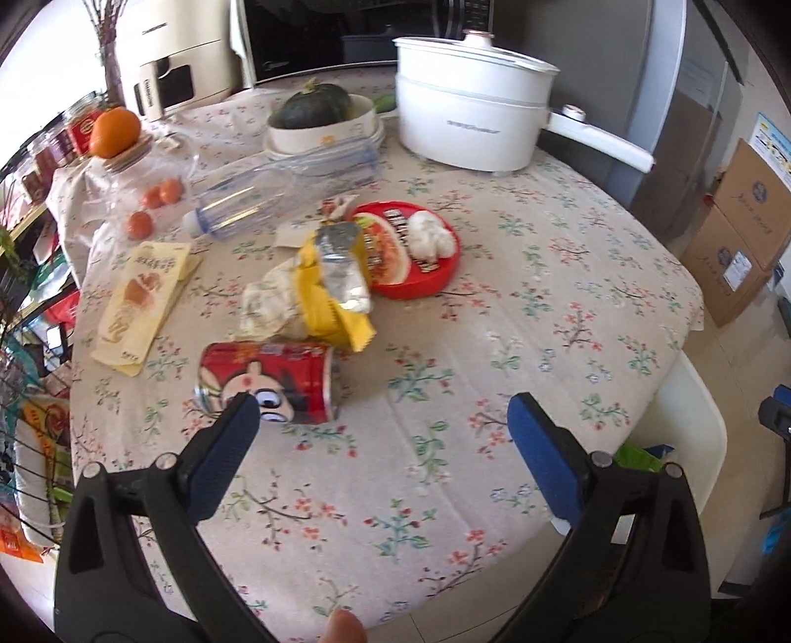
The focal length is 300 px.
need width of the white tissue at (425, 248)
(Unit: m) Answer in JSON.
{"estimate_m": 0.037}
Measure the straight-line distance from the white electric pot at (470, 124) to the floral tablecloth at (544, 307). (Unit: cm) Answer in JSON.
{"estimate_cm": 23.6}
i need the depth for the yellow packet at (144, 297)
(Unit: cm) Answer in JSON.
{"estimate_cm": 24.6}
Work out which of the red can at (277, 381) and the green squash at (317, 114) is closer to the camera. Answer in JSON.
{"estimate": "red can"}
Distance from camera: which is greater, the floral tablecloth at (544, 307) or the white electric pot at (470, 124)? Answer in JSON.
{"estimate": "white electric pot"}
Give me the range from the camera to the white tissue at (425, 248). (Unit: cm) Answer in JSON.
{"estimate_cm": 24.0}
